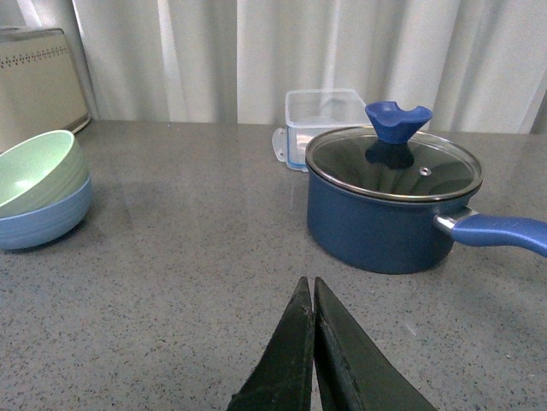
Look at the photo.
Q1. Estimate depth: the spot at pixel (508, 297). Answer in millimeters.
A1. 289 millimeters

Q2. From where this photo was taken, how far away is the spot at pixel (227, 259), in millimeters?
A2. 331 millimeters

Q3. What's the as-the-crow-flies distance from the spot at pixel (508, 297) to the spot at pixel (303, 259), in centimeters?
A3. 17.9 centimeters

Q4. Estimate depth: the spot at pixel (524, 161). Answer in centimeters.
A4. 54.0 centimeters

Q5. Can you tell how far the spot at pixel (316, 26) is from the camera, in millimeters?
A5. 598 millimeters

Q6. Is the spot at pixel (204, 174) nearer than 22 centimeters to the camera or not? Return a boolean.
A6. false

